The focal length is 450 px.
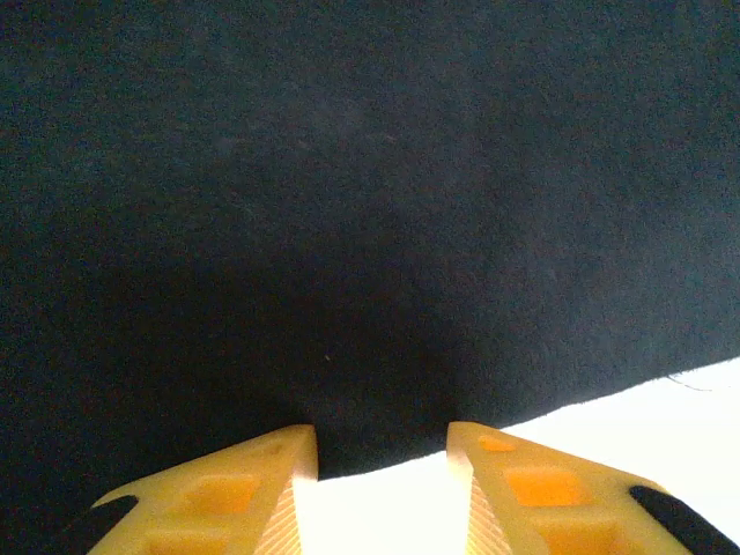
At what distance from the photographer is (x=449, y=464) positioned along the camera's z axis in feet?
0.294

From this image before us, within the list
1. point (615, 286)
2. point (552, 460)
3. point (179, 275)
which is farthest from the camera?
point (615, 286)

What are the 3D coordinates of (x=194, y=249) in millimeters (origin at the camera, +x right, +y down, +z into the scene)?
(-38, -6, 95)

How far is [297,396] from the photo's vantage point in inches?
3.99

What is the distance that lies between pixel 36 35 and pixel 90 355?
0.060 m

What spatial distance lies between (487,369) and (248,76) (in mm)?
87

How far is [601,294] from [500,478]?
0.247 feet

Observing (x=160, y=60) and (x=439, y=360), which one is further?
(x=439, y=360)

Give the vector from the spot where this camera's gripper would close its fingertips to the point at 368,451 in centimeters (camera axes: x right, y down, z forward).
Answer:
(-0.3, 0.7, 1.2)

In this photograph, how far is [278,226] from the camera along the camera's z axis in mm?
100

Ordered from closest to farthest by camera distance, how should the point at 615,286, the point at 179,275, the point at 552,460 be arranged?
1. the point at 552,460
2. the point at 179,275
3. the point at 615,286

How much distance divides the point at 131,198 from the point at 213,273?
2.2 cm

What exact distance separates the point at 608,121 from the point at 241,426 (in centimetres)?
12.3

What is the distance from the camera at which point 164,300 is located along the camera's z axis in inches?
3.70

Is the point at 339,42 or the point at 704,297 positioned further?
the point at 704,297

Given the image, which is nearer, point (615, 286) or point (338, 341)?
point (338, 341)

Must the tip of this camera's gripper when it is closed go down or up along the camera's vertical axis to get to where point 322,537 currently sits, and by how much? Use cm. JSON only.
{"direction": "down", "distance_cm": 2.7}

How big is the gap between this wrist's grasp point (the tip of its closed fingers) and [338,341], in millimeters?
24

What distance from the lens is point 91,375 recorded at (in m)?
0.090

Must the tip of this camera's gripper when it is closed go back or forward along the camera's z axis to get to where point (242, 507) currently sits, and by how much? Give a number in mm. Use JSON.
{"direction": "back", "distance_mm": 21}

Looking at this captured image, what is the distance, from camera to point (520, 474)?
70 millimetres

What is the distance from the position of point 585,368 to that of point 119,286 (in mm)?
115

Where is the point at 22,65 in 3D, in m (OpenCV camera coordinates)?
(-0.064, -0.039, 0.082)

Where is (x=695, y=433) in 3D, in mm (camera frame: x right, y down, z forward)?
(106, 51, 147)

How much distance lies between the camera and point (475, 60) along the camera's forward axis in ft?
0.354

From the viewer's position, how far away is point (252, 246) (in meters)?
0.098

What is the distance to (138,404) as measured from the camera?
9.3 cm
